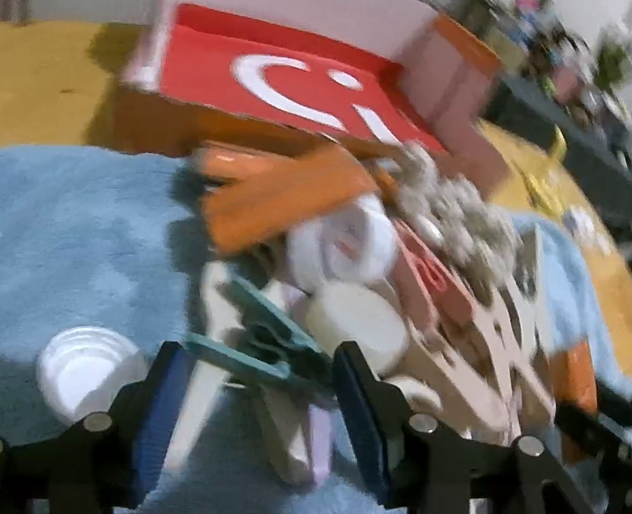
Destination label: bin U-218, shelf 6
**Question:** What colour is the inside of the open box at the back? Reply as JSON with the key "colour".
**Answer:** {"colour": "red"}

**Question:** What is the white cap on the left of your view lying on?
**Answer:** The white cap on the left is lying on a blue cloth.

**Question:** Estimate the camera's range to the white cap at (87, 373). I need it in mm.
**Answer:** 113 mm

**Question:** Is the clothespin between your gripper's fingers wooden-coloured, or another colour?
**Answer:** Another colour: teal

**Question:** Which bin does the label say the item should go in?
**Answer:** The item should go in bin U-218.

